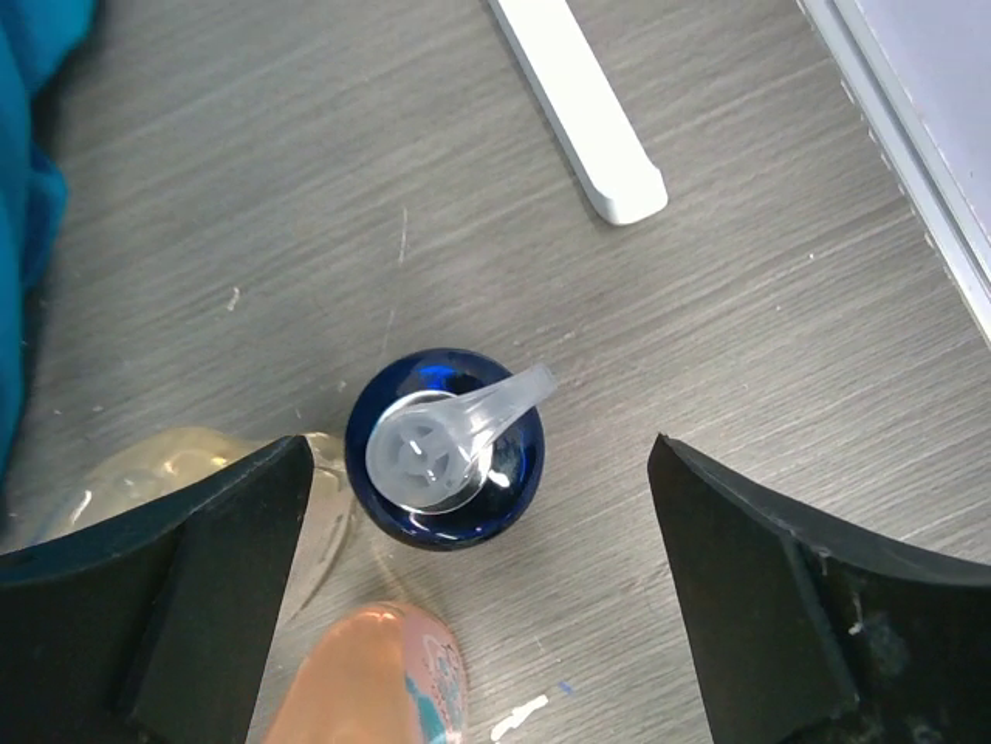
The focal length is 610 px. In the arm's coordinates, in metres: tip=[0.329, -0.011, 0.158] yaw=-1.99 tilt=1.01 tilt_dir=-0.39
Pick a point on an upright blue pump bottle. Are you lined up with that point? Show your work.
Upright blue pump bottle: at (442, 450)
Where the gripper would land if lowered straight down: (478, 451)
Error right in the image ~ -0.006 m
Error up in the image ~ -0.001 m
Image right, in the arm's axes = (cos(yaw), sin(yaw)) = (cos(-1.99), sin(-1.99)) = (-0.407, -0.913)
Image up, in the arm's axes = (-sin(yaw), cos(yaw)) = (0.913, -0.407)
Move = error right * image right + error up * image up = -0.006 * (-0.407, -0.913) + (-0.001) * (0.913, -0.407) = (0.002, 0.006) m
New position = tip + move = (0.329, -0.011) + (0.002, 0.006) = (0.331, -0.005) m
Length of the move = sqrt(0.002**2 + 0.006**2) = 0.006 m
Lined up (within 0.02 m)? 0.006 < 0.02, so yes
